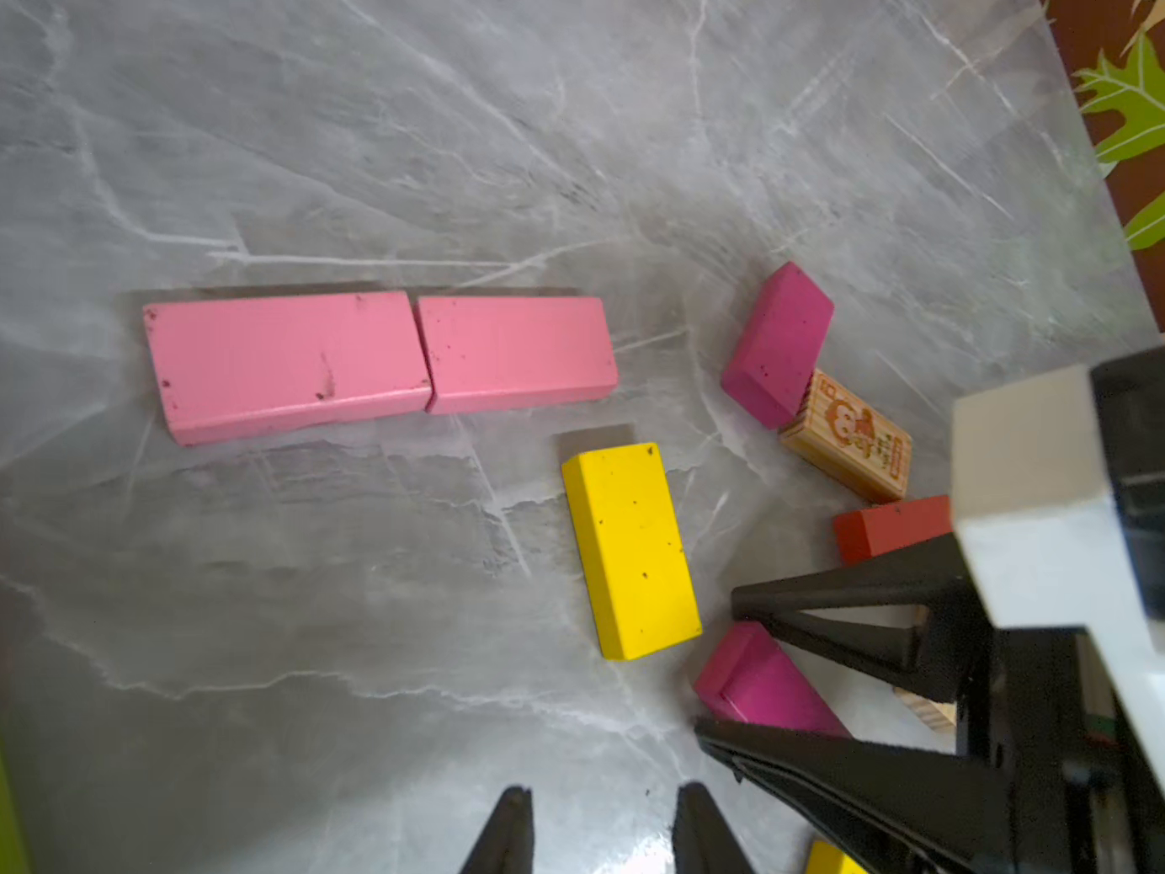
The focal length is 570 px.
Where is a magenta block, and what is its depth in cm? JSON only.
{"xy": [777, 355], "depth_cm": 22.1}
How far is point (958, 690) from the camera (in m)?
0.18
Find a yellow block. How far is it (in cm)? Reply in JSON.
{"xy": [636, 573], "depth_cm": 17.3}
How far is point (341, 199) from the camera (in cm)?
16.9
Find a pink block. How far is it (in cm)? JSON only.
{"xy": [266, 366], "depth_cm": 13.8}
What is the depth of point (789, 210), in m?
0.26
